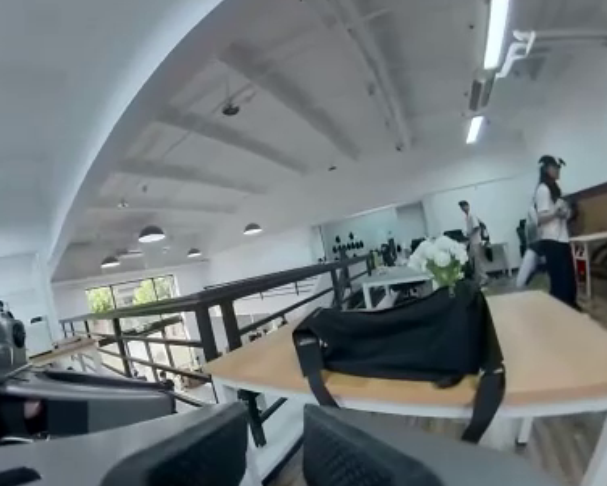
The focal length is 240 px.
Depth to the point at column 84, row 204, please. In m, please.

1.912 metres

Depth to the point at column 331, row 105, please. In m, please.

3.959 metres

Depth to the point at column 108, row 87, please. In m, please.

1.247 metres

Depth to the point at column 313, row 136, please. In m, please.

4.875 metres

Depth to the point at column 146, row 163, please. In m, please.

3.816 metres

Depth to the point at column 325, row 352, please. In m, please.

0.561 metres

